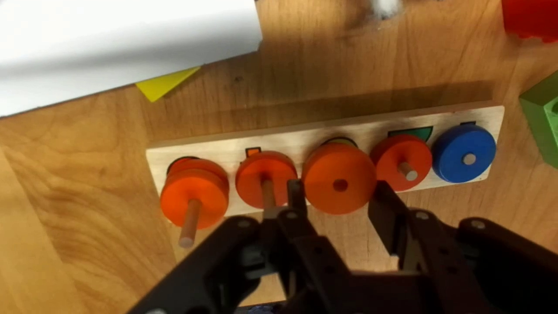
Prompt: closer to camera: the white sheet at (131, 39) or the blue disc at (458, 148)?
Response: It looks like the white sheet is nearer.

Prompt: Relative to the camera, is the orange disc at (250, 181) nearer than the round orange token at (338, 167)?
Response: no

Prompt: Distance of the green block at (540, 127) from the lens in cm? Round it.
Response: The green block at (540, 127) sits about 20 cm away.

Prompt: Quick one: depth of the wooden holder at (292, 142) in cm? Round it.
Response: It's 18 cm away.

